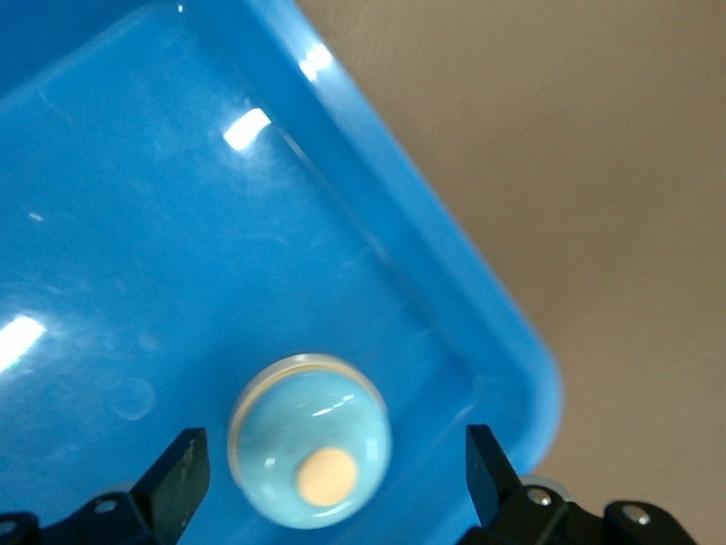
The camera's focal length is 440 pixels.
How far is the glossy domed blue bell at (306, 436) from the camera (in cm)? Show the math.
True span ≈ 6.6 cm
Endpoints: (262, 372), (357, 510)
Span in the image = sqrt((357 - 262)^2 + (510 - 372)^2) = 168 px
Distance from the camera = focal length * true span / span in the image = 440 * 6.6 / 168 = 17.3 cm
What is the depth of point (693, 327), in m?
0.26
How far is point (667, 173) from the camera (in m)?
0.24
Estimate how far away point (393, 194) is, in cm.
16.3
